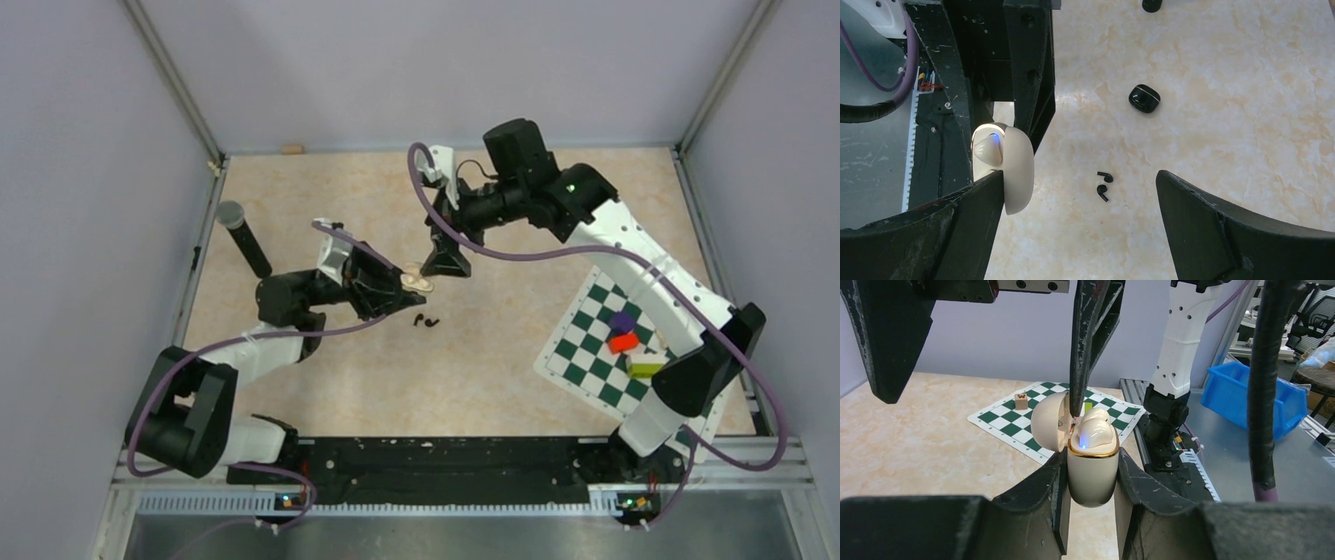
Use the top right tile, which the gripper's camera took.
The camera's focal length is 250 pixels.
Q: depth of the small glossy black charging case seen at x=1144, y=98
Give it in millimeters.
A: 449 mm
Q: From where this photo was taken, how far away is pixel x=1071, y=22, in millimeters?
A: 516 mm
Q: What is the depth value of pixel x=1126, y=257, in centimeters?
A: 41.4 cm
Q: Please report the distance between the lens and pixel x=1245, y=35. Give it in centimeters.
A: 48.8 cm
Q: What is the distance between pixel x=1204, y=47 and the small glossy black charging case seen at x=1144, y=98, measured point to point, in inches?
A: 6.7 in
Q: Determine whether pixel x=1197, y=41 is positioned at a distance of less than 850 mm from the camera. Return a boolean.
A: true
